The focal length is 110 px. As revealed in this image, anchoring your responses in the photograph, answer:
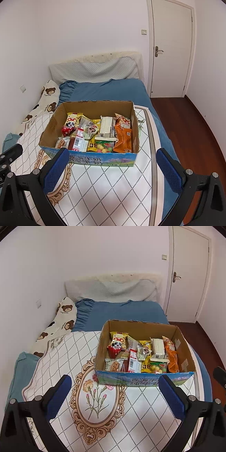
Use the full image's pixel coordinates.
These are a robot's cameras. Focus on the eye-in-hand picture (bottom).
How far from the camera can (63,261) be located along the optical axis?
116.8 cm

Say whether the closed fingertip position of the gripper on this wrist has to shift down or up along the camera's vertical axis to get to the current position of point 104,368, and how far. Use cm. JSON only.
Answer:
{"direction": "down", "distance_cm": 6.5}

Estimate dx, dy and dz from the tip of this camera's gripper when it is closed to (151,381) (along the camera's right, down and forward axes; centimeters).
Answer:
(11.6, 8.7, 16.5)

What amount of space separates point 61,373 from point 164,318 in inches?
49.26

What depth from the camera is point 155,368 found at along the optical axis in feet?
1.13

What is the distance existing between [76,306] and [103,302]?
40.1cm

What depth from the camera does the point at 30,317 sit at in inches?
33.58

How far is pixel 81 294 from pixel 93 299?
0.21m

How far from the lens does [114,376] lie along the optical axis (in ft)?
0.94

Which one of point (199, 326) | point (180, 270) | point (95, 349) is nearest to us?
point (95, 349)

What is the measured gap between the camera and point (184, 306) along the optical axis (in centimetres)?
159.8

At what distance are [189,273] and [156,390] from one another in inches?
73.02

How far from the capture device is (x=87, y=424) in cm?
26.8

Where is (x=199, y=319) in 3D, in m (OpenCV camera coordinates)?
(1.789, -0.420, 1.658)

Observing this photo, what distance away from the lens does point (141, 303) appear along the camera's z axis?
145.5cm

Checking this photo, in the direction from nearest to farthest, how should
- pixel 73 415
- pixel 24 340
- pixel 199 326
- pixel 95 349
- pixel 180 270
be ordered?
pixel 73 415 → pixel 95 349 → pixel 24 340 → pixel 180 270 → pixel 199 326

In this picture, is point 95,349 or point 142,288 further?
point 142,288

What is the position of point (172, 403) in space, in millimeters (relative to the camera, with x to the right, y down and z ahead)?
(52, 56, 70)

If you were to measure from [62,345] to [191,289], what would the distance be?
2.04 meters

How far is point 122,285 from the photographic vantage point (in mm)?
1410

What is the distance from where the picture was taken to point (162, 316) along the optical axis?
3.995 ft

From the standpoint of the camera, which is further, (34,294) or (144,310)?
(144,310)

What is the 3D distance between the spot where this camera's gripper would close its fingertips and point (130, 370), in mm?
240

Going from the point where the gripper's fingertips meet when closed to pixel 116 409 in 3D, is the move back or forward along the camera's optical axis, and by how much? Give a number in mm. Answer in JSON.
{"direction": "forward", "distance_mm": 168}

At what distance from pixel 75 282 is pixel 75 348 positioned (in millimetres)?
1355

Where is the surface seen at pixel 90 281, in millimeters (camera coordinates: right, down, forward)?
(-335, -849, 1406)

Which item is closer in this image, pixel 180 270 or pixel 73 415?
pixel 73 415
